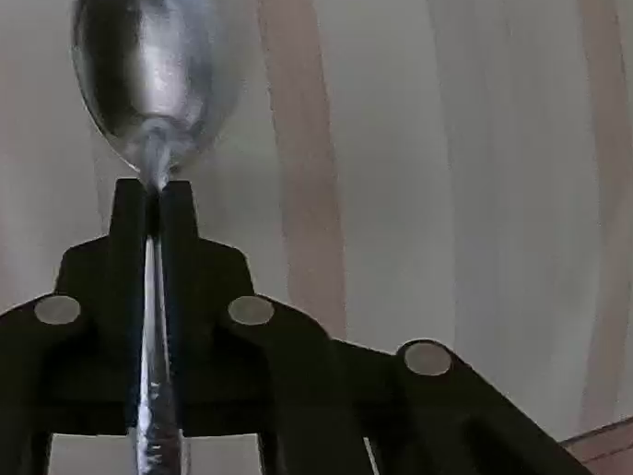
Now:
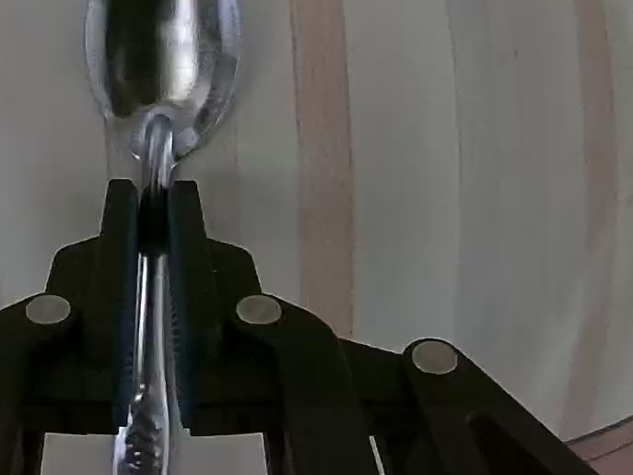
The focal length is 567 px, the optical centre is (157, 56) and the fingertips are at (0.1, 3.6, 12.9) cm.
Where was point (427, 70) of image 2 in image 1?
[411, 52]
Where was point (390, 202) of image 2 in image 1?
[379, 194]
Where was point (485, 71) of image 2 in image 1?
[478, 46]
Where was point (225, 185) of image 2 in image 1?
[211, 186]
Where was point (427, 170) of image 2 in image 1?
[419, 157]
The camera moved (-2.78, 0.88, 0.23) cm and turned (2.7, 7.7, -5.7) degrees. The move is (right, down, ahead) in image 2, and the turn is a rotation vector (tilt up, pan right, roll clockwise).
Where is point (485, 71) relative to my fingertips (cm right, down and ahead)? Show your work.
In image 1: (478, 46)
Lens distortion: too large to triangulate
Estimated depth ≈ 14.0 cm
Right of the camera ≈ 9.2 cm
Down from the camera ≈ 0.4 cm
Offset = (right, down, depth) − fingertips = (9.2, 0.4, 14.0) − (0.1, 3.6, 12.9) = (9.1, -3.2, 1.1) cm
Between the fingers? no
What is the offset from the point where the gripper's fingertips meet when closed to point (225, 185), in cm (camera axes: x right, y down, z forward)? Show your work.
In image 1: (211, 186)
Lens distortion: small
Without the rotation = (211, 186) rotated by (-2.7, -7.7, 5.7) degrees = (120, 215)
Shift in x = 120 − 225 = -105 px
Pixels from centre = 120 − 157 = -37 px
Depth = (focal length × move right − pixels from centre × move ahead) ÷ shift = (567 × (-2.78) − (-37) × 0.23) ÷ (-105) = (-1576.26 − (-8.51)) ÷ (-105) = -1567.75 ÷ (-105) = 14.9 cm
Right of the camera = (x − centre x) × depth ÷ focal length = (225 − 157) × 14.9 ÷ 567 = 1.8 cm
Down from the camera = (y − centre y) × depth ÷ focal length = (185 − 56) × 14.9 ÷ 567 = 3.4 cm
Offset = (right, down, depth) − fingertips = (1.8, 3.4, 14.9) − (0.1, 3.6, 12.9) = (1.7, -0.2, 2.0) cm
Between the fingers? no
